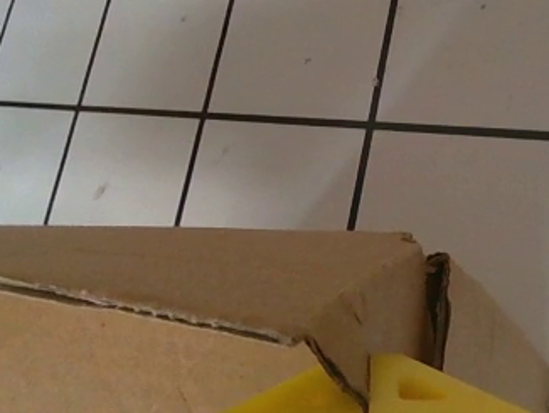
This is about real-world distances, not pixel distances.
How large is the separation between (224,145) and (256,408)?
27.1 cm

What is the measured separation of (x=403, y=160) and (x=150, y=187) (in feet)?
0.48

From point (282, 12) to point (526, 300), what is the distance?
18.9 centimetres

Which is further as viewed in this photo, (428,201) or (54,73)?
(54,73)

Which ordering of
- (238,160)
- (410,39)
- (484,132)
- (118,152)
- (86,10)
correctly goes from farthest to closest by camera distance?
1. (86,10)
2. (118,152)
3. (238,160)
4. (410,39)
5. (484,132)

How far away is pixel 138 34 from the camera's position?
398mm

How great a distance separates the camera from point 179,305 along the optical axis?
90 mm

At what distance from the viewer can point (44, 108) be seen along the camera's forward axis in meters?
0.43

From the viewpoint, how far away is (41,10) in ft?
1.50

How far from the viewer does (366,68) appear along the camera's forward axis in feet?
1.00

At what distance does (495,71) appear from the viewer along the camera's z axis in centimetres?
26.9

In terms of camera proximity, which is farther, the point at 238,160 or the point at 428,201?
the point at 238,160

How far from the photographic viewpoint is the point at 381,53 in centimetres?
30.3

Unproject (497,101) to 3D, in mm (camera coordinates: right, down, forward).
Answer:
(93, -43, 267)

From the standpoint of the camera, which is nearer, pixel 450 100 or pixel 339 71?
pixel 450 100

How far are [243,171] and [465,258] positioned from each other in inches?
4.81

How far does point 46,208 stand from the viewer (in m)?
0.41

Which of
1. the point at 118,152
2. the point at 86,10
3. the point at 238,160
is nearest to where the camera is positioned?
the point at 238,160

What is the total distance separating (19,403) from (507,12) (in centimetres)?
23.1

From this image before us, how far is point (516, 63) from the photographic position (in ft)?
0.87

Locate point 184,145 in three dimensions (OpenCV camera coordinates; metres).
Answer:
(-0.047, -0.033, 0.359)

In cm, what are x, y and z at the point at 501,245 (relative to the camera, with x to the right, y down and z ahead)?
(8.9, 1.5, 25.5)
